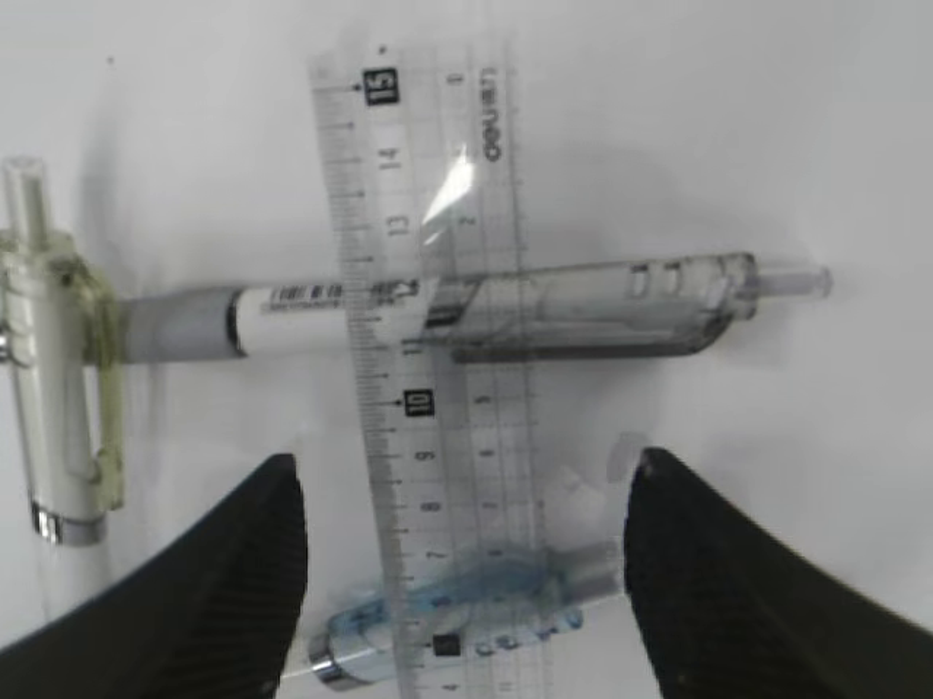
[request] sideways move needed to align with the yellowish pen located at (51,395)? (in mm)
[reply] left by 65 millimetres
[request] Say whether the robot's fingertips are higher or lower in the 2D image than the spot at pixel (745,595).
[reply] higher
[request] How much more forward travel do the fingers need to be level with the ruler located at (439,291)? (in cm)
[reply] 0.8 centimetres
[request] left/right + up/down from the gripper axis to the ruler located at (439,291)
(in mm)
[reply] left by 4 millimetres, then up by 30 millimetres
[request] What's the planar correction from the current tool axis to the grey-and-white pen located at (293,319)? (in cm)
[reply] left by 2.8 centimetres, then up by 2.3 centimetres
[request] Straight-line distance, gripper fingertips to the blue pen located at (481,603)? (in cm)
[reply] 3.0 centimetres
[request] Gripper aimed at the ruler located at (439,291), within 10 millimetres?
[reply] nope
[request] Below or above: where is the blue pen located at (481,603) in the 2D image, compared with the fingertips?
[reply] below
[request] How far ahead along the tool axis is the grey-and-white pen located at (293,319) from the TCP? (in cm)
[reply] 1.2 centimetres
